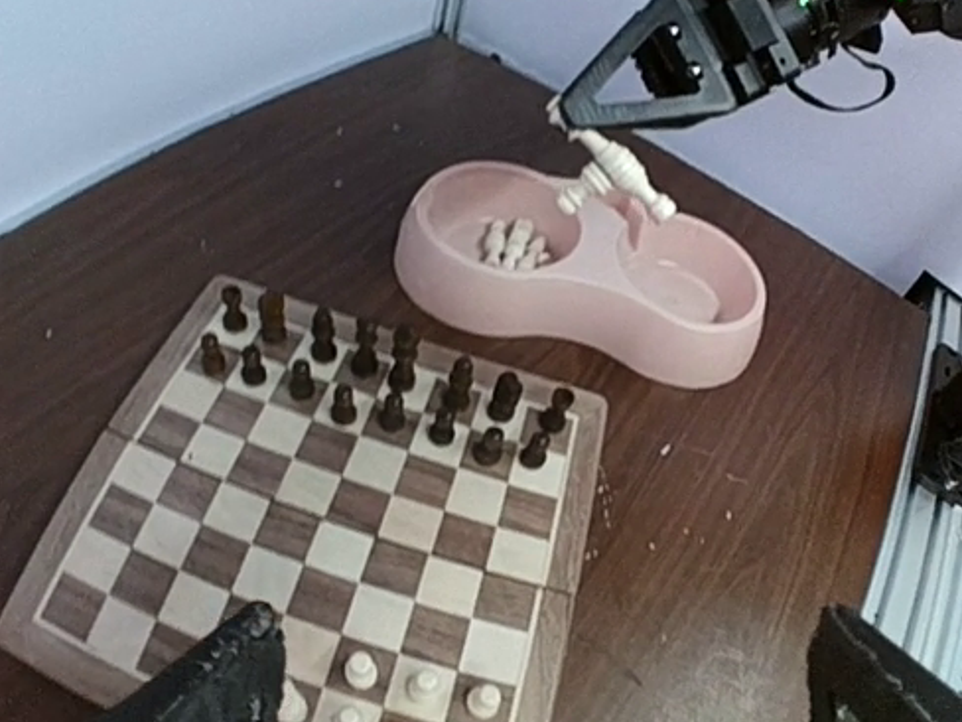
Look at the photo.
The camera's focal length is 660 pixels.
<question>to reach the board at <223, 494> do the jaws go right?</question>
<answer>no</answer>
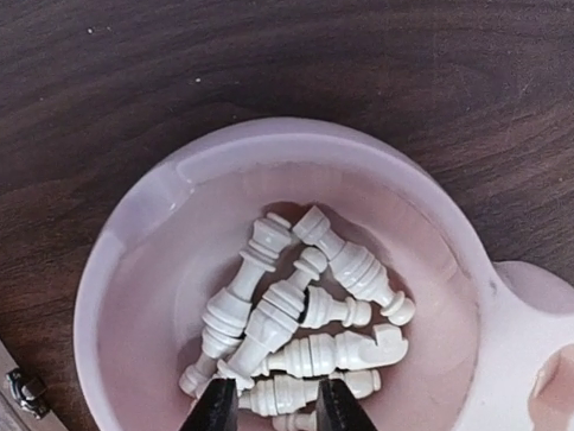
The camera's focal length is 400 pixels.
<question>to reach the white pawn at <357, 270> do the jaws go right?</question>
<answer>yes</answer>
